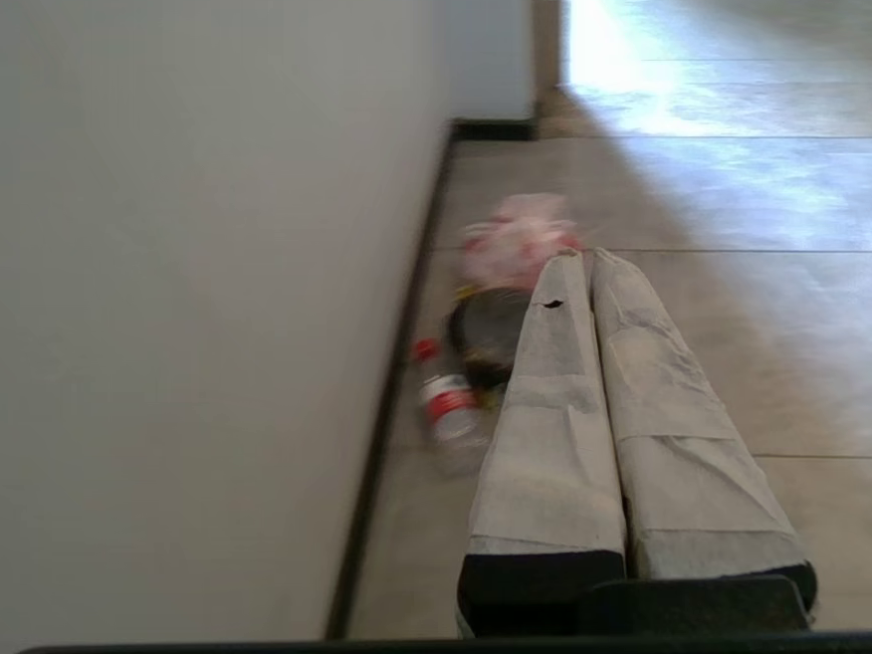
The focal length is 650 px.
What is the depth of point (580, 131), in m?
1.431
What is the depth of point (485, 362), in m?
0.881
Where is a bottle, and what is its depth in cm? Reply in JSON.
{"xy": [452, 411], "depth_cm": 85.3}
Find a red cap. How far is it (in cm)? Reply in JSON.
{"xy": [425, 348], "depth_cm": 94.2}
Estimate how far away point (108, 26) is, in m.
0.352
